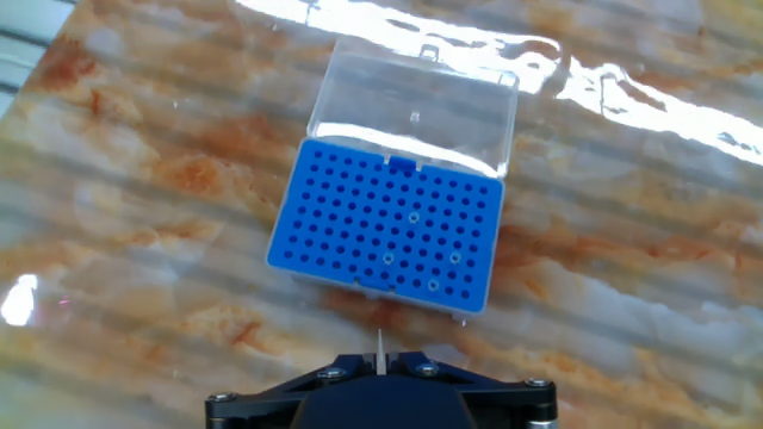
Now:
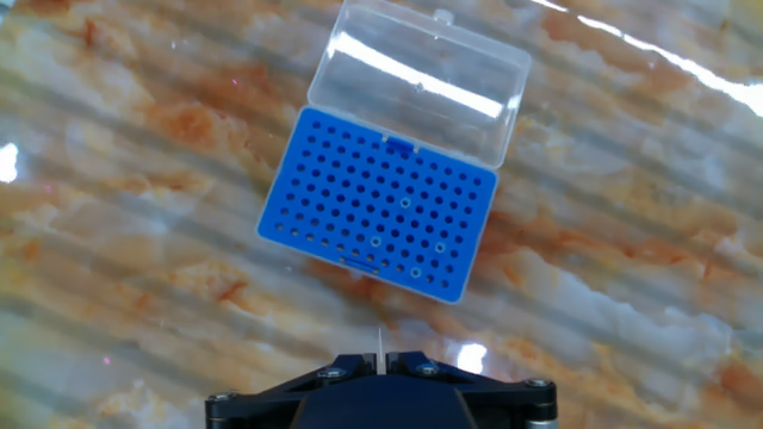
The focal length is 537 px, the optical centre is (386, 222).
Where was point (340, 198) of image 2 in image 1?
[347, 220]
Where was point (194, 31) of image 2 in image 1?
[196, 90]
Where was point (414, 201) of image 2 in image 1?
[422, 216]
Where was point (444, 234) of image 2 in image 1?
[457, 244]
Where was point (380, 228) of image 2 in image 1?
[392, 245]
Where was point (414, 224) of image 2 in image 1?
[425, 238]
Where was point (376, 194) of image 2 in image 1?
[383, 213]
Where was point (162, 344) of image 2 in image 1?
[176, 397]
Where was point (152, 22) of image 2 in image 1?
[155, 86]
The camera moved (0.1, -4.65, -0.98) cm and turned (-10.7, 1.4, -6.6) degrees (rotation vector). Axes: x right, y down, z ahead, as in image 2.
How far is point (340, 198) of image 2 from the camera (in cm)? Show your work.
In image 1: (347, 220)
Lens distortion: small
Without the rotation = (347, 220) rotated by (10.7, -1.4, 6.6) degrees = (339, 113)
Disparity in y = 113 − 198 = -85 px
Pixels from centre = 113 − 222 = -109 px
Depth = (focal length × move down − pixels from centre × move ahead) / disparity = (537 × (-4.65) − (-109) × (-0.98)) / (-85) = (-2497.05 − 106.82) / (-85) = -2603.87 / (-85) = 30.6 cm
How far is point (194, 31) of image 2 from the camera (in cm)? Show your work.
In image 1: (196, 90)
Lens distortion: small
Without the rotation = (196, 90) rotated by (10.7, -1.4, 6.6) degrees = (191, -49)
Disparity in y = -49 − 31 = -80 px
Pixels from centre = -49 − 222 = -271 px
Depth = (focal length × move down − pixels from centre × move ahead) / disparity = (537 × (-4.65) − (-271) × (-0.98)) / (-80) = (-2497.05 − 265.58) / (-80) = -2762.63 / (-80) = 34.5 cm
